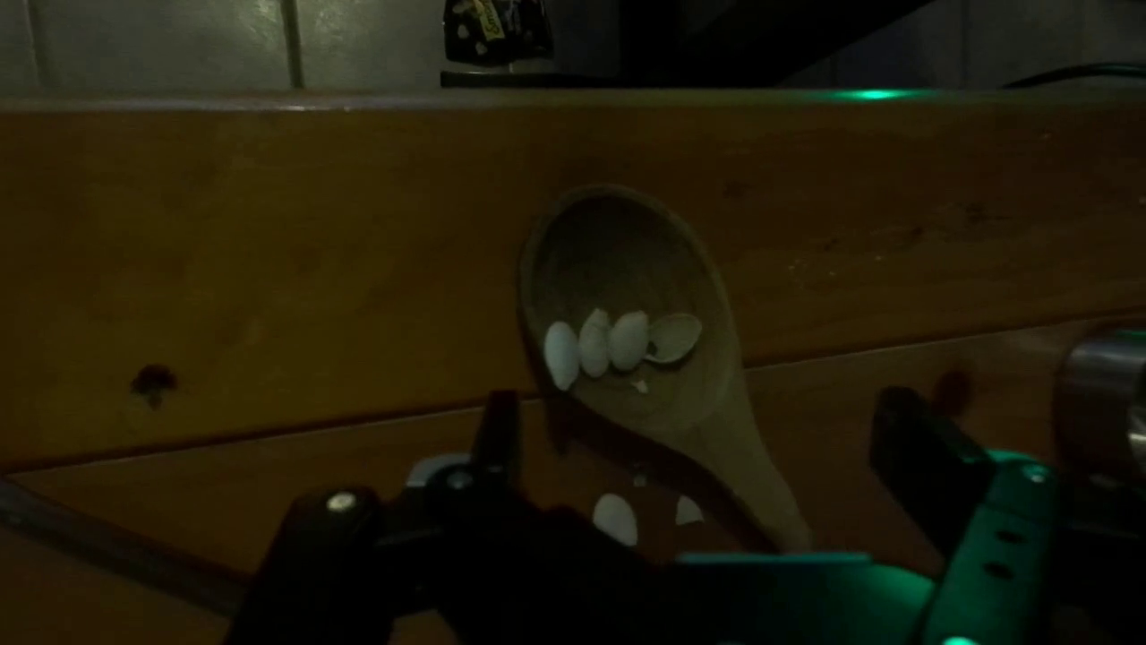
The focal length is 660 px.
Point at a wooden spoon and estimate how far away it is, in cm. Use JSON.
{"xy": [614, 258], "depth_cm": 18.1}
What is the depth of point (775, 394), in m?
0.212
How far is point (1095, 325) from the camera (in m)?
0.251
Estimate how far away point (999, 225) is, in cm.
23.3
